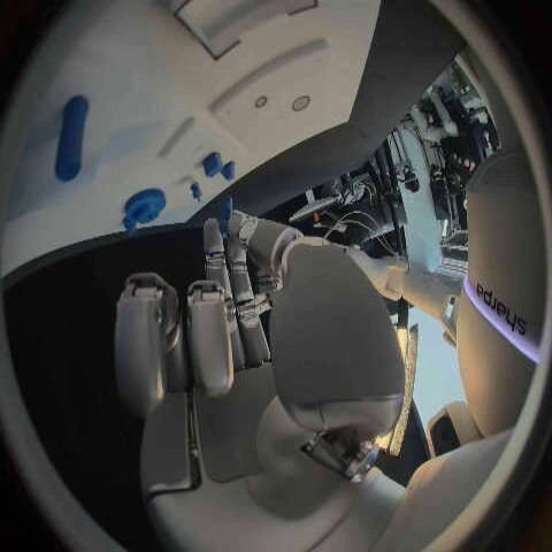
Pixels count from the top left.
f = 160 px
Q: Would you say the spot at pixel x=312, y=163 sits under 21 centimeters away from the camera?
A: No
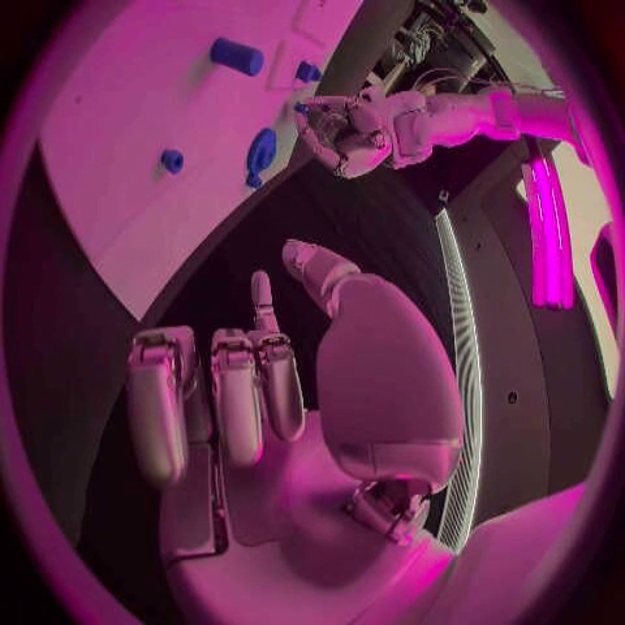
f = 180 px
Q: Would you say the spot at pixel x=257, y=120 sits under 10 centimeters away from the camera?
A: No
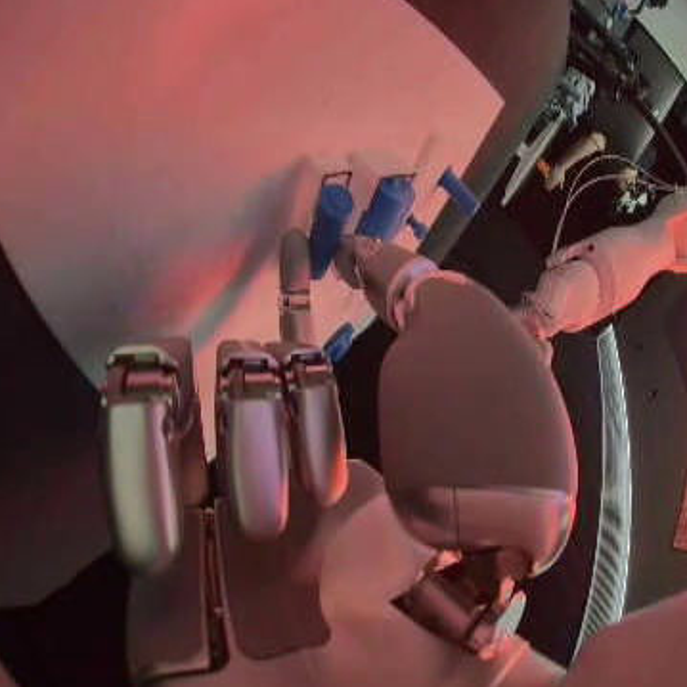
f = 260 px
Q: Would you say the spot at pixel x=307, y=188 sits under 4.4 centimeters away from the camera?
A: No
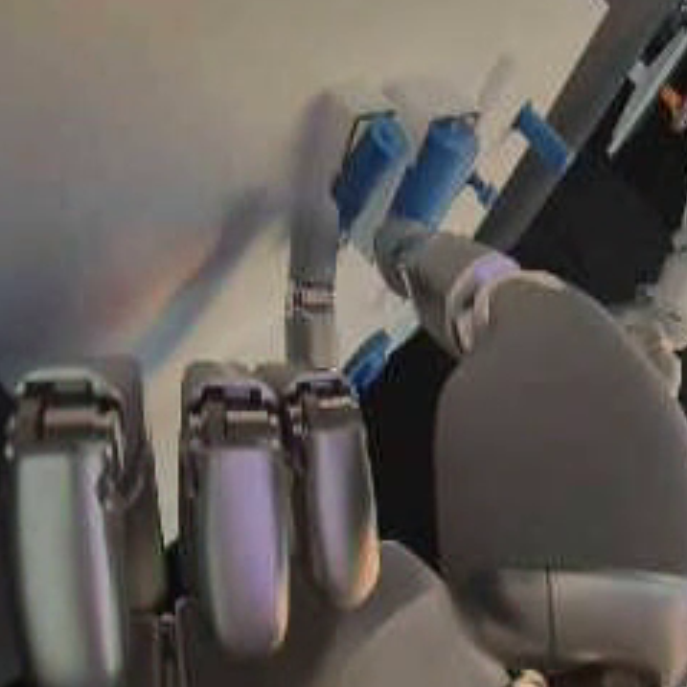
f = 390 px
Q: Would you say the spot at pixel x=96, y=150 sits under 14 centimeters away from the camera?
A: Yes
